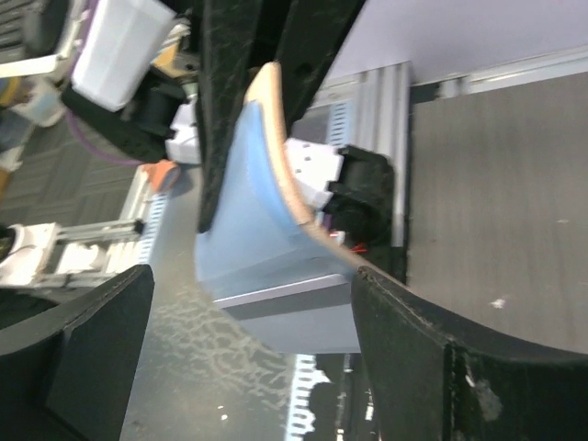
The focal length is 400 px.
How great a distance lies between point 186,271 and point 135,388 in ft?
0.671

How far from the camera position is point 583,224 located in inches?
18.62

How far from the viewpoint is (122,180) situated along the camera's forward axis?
232.4cm

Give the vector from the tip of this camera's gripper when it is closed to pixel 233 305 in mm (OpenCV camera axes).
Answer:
(-12, 21, 39)

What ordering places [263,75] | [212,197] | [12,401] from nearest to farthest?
[12,401]
[263,75]
[212,197]

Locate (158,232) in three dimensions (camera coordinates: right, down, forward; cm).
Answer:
(-26.7, 2.4, 76.2)

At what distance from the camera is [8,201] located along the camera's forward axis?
2889 millimetres

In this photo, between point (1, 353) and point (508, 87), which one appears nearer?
point (1, 353)

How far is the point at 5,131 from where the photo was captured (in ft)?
10.214

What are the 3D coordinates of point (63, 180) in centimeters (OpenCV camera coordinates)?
(-161.7, -28.2, 264.9)

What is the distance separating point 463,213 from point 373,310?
1.496 ft

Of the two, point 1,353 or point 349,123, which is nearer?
point 1,353

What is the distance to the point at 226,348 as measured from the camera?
1.904 ft

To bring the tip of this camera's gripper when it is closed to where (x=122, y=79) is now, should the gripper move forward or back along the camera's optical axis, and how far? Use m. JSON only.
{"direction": "forward", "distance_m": 0.210}

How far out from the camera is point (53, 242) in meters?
0.855

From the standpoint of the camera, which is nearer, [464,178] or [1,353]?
[1,353]

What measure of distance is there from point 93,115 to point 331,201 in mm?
275

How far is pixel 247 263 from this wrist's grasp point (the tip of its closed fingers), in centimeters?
1.2

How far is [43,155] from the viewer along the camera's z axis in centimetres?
299.0

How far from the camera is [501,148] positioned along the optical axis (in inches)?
21.87

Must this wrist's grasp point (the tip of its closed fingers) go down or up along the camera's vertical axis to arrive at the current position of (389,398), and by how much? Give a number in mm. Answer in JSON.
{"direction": "down", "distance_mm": 29}

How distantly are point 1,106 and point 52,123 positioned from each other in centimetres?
44.1

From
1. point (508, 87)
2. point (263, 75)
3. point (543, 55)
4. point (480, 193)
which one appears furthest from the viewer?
point (543, 55)

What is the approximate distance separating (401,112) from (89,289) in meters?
0.653

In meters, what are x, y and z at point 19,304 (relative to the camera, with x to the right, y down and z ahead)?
(-0.617, 0.189, 0.833)

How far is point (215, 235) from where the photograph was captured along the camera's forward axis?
17.5 cm

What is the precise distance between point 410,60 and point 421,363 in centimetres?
69.5
